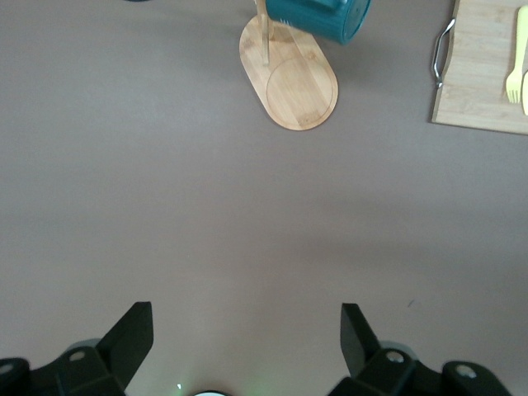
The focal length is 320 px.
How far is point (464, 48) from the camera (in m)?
0.555
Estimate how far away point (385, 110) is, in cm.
59.0
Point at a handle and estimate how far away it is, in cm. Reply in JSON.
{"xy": [439, 76], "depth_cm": 57.3}
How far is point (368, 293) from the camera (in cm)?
64.7
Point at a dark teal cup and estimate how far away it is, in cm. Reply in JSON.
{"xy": [334, 20], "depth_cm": 33.1}
